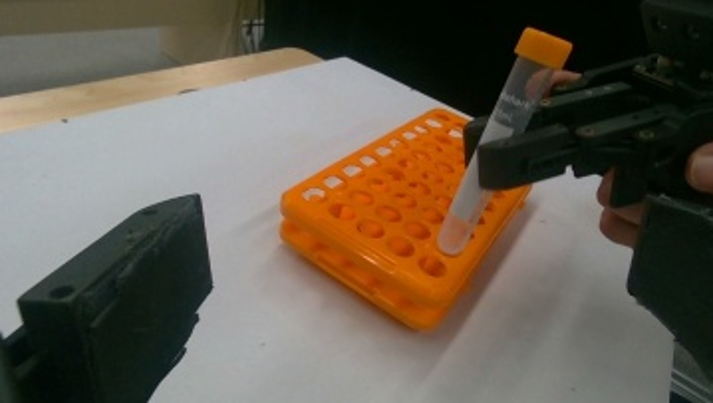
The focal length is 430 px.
Could you tell me how far apart the orange rack @ (390, 233) and the tube @ (509, 106) really are?
Options: 2.5 inches | 4.5 inches | 8.1 inches | 1.4 inches
Answer:
4.5 inches
Checking: how far is the spot at pixel (169, 217) from the spot at pixel (362, 229)?
Options: 5.4 inches | 7.9 inches
Answer:
7.9 inches
From the camera's point of view, how much farther is the spot at pixel (66, 126) than the orange rack @ (390, 233)?
Options: 2.0 inches | 4.3 inches | 1.0 inches
Answer:
4.3 inches
